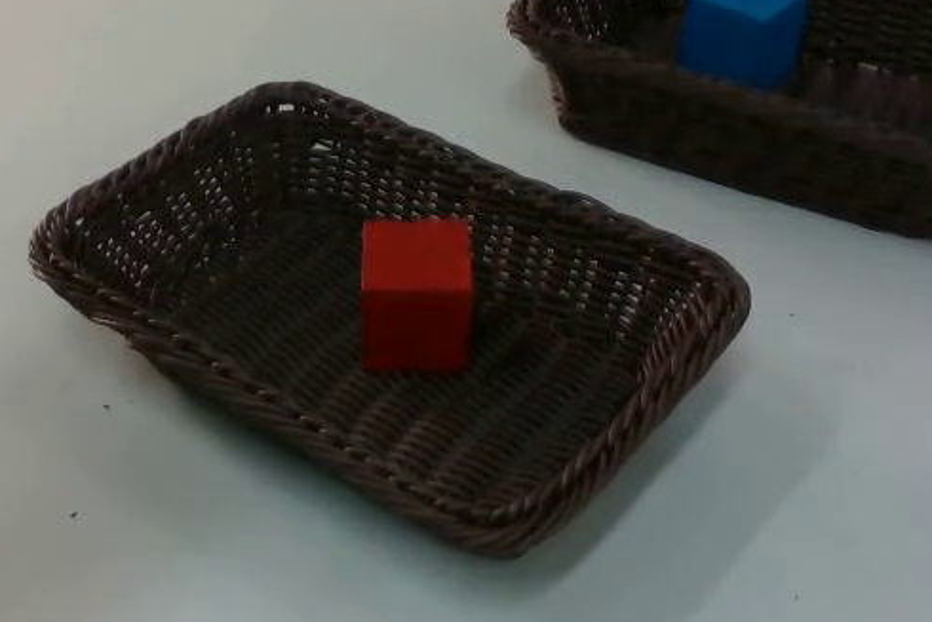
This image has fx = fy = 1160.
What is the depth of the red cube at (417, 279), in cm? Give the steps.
Physical size ≈ 6.7 cm
Opposite edges: (417, 221), (417, 369)
Apparent size = 369 - 221 = 148 px
Distance from the camera = focal length × physical size / apparent size = 1160 × 6.7 / 148 = 52.5 cm
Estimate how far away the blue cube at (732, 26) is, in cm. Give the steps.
Physical size ≈ 6.3 cm
Opposite edges: (686, 18), (800, 38)
Apparent size = √((800 - 686)² + (38 - 18)²) = 116 px
Distance from the camera = focal length × physical size / apparent size = 1160 × 6.3 / 116 = 63.0 cm
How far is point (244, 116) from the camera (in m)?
0.600
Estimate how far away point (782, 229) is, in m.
0.615
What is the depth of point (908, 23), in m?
0.673
